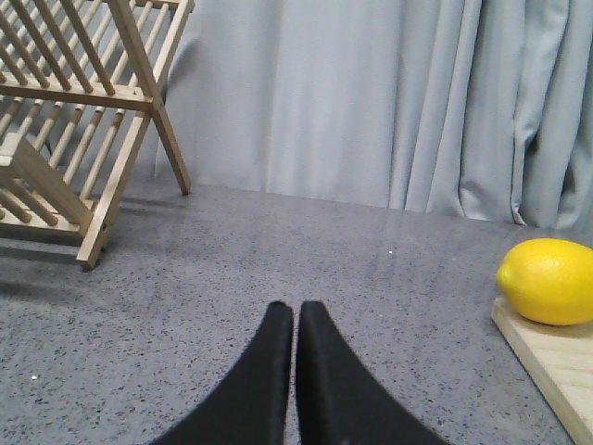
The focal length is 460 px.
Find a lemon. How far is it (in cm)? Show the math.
Location: (544, 277)
Opposite edges: (544, 238), (544, 323)
Size in pixels = 323 - 238 = 85 px
Physical size ~ 6.3 cm
Distance = focal length * physical size / size in pixels = 460 * 6.3 / 85 = 34.1 cm
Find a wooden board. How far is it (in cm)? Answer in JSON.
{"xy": [554, 354], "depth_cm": 31.4}
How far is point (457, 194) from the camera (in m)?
0.711
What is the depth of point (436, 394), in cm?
28.8
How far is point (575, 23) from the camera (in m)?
0.617
